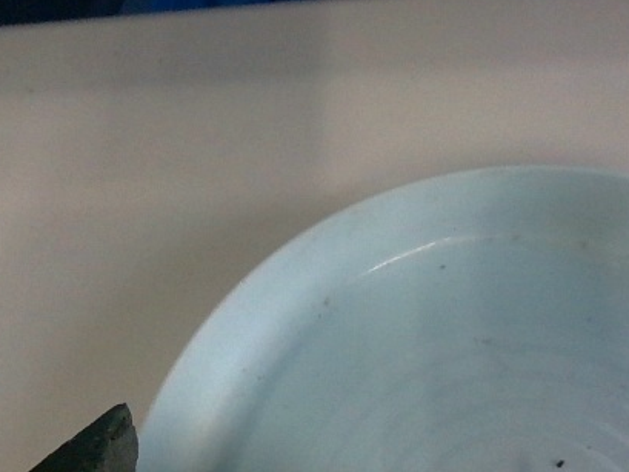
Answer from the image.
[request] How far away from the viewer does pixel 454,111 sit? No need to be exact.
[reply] 7 inches.
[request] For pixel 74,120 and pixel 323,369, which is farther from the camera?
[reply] Pixel 74,120.
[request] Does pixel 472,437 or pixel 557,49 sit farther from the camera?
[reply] Pixel 557,49.
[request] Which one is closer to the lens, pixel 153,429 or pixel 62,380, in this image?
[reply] Pixel 153,429.
